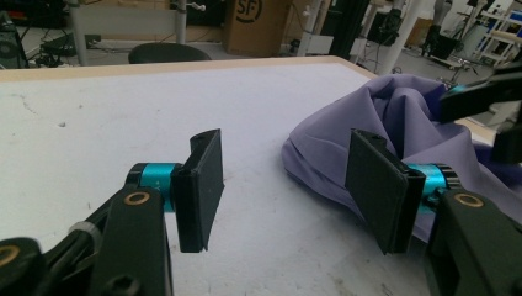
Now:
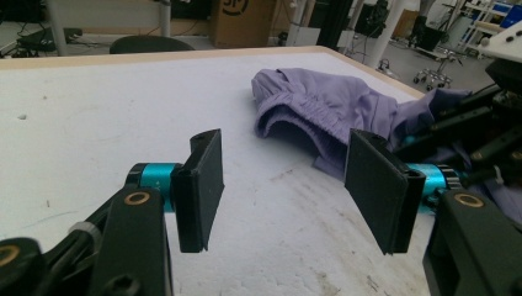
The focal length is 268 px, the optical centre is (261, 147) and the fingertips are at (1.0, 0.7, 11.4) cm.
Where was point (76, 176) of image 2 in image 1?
[112, 181]
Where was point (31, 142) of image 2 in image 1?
[71, 148]
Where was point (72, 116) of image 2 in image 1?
[105, 124]
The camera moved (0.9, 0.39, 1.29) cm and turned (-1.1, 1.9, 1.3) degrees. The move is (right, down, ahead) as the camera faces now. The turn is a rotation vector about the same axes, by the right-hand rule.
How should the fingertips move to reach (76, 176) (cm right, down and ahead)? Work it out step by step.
Match in image 1: (112, 181)
Lens distortion: small
Without the rotation = (112, 181) rotated by (1.1, -1.9, -1.3) degrees = (101, 180)
Parallax in x = 101 - 76 = 25 px
Pixels from centre = 101 - 261 = -160 px
Depth = (focal length · move right - pixels from centre · move ahead) / parallax = (268 · 0.9 - (-160) · 1.29) / 25 = (241.2 - (-206.4)) / 25 = 447.6 / 25 = 17.9 cm
Right of the camera = (x - centre x) · depth / focal length = (76 - 261) · 17.9 / 268 = -12.4 cm
Down from the camera = (y - centre y) · depth / focal length = (176 - 147) · 17.9 / 268 = 1.9 cm
Offset = (right, down, depth) - fingertips = (-12.4, 1.9, 17.9) - (1.0, 0.7, 11.4) = (-13.4, 1.2, 6.5) cm
Between the fingers? no
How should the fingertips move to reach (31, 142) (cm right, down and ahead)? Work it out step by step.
Match in image 1: (71, 148)
Lens distortion: small
Without the rotation = (71, 148) rotated by (1.1, -1.9, -1.3) degrees = (57, 147)
Parallax in x = 57 - 31 = 26 px
Pixels from centre = 57 - 261 = -204 px
Depth = (focal length · move right - pixels from centre · move ahead) / parallax = (268 · 0.9 - (-204) · 1.29) / 26 = (241.2 - (-263.16)) / 26 = 504.36 / 26 = 19.4 cm
Right of the camera ≈ -16.8 cm
Down from the camera ≈ -0.4 cm
Offset = (right, down, depth) - fingertips = (-16.8, -0.4, 19.4) - (1.0, 0.7, 11.4) = (-17.8, -1.1, 8.0) cm
Between the fingers? no
